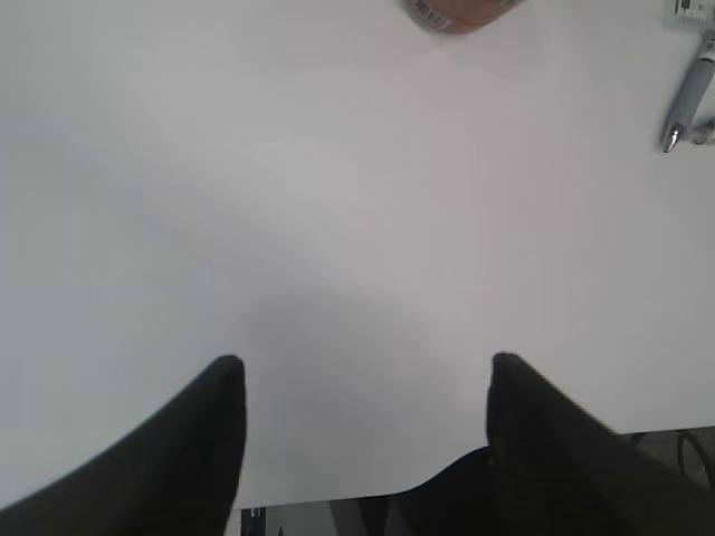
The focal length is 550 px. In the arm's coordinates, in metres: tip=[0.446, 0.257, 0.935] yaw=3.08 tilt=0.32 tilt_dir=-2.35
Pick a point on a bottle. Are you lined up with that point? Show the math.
Bottle: at (445, 21)
Going straight down, the gripper lands at: (294, 268)
Error right in the picture ≈ 0.071 m
Error up in the picture ≈ 0.121 m
Picture right, in the arm's axes = (cos(yaw), sin(yaw)) = (cos(3.08), sin(3.08)) = (-0.998, 0.062)
Picture up, in the arm's axes = (-sin(yaw), cos(yaw)) = (-0.062, -0.998)
Move = error right × picture right + error up × picture up = 0.071 × (-0.998, 0.062) + 0.121 × (-0.062, -0.998) = (-0.078, -0.116) m
Goal = tip + move = (0.446, 0.257) + (-0.078, -0.116) = (0.368, 0.141) m
Length of the move = √((-0.078)² + (-0.116)²) = 0.140 m
Lined up (within 0.02 m)? 0.140 ≥ 0.02, so no
